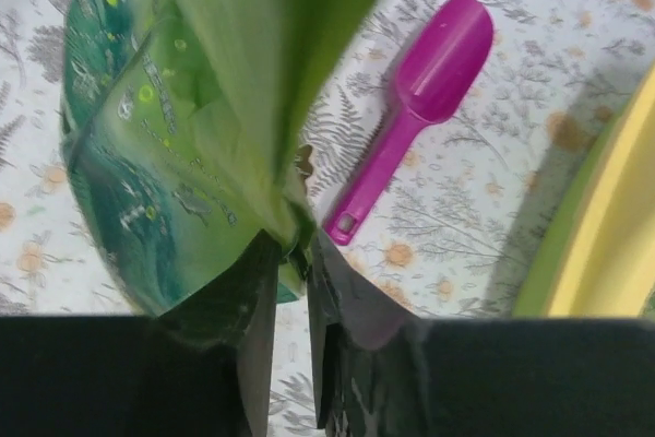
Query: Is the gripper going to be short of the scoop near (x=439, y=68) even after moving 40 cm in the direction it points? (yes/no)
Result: No
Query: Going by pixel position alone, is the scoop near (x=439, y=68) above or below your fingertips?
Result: Above
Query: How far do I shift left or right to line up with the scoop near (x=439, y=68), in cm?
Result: right: 11.1
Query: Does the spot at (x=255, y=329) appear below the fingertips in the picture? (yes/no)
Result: Yes
